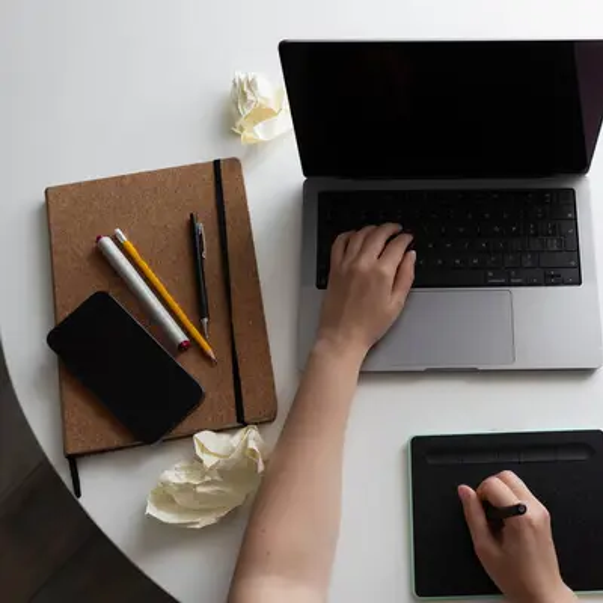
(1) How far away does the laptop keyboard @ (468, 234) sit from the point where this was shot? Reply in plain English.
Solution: Around 4.1 feet.
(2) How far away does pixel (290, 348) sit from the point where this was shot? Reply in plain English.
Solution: Around 4.0 feet.
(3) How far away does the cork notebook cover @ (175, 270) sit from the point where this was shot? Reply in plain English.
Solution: Around 4.0 feet.
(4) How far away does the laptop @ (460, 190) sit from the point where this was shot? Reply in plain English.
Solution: Around 4.1 feet.
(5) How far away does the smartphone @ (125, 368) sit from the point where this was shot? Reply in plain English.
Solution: Around 3.8 feet.
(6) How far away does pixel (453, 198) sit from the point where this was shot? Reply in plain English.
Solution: Around 4.1 feet.
